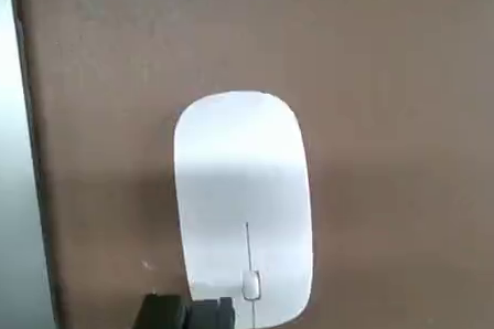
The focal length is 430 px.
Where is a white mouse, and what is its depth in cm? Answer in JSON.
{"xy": [243, 193], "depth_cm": 19.3}
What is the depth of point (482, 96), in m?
0.203
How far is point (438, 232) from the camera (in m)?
0.211
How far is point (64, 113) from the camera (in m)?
0.195
